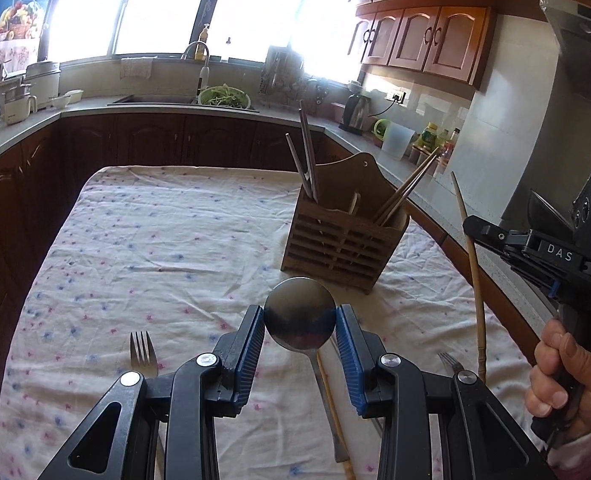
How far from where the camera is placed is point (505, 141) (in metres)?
0.669

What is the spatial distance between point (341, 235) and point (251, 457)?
0.278 metres

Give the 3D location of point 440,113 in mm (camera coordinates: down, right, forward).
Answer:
(-706, 804, 1175)

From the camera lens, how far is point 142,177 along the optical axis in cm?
49.3

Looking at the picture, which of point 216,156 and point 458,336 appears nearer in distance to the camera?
point 458,336

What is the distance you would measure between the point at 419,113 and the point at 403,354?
1504 millimetres

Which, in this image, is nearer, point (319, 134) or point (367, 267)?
point (367, 267)

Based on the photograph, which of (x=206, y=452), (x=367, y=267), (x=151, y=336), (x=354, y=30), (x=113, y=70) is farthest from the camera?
(x=354, y=30)

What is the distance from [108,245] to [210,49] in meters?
1.688

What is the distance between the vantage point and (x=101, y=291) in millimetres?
256

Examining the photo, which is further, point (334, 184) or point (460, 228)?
point (460, 228)

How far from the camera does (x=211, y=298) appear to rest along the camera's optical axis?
303mm

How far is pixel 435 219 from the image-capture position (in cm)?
66.1

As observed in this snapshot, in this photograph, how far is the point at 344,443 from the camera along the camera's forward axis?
0.193 metres

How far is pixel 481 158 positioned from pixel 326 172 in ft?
2.687

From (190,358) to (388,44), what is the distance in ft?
5.513

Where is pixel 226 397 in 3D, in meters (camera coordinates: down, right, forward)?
(0.046, -0.020, 0.066)

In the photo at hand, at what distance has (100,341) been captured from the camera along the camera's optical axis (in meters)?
0.205

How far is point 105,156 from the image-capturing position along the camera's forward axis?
1020 mm

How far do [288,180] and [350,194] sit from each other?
0.913 feet

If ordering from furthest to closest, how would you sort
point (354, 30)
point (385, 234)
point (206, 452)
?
point (354, 30) → point (385, 234) → point (206, 452)

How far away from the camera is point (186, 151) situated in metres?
1.170

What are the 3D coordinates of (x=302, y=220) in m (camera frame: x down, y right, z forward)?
(-0.026, 0.009, 0.338)
